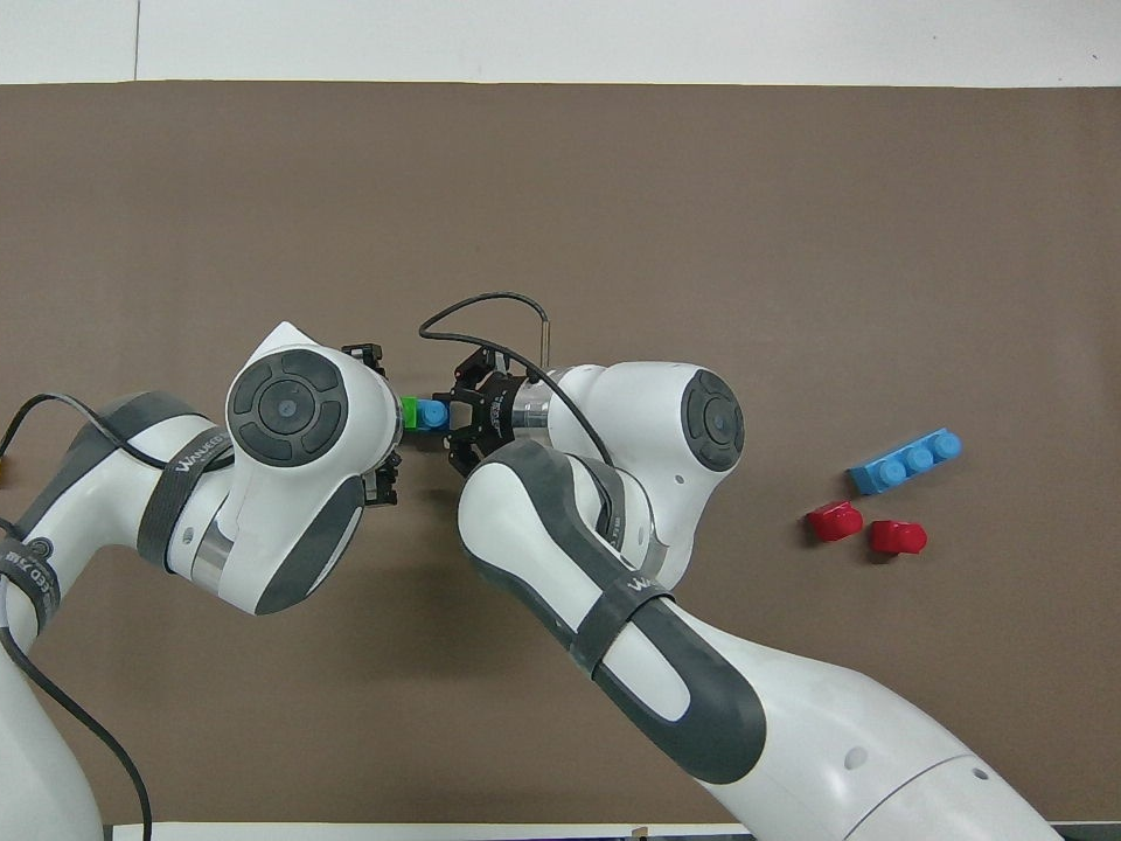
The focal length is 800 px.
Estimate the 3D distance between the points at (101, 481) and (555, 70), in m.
0.685
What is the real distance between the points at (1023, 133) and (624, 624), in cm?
82.0
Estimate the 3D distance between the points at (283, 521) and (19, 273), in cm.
59.7
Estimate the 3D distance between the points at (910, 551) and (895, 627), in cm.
8.4
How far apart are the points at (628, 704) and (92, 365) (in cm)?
68.7
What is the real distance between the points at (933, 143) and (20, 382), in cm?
103.4
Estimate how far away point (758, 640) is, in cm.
83.3
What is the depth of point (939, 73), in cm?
90.4
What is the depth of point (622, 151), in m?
0.891
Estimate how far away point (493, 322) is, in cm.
87.3
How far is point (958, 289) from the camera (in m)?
0.879
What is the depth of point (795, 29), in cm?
91.0
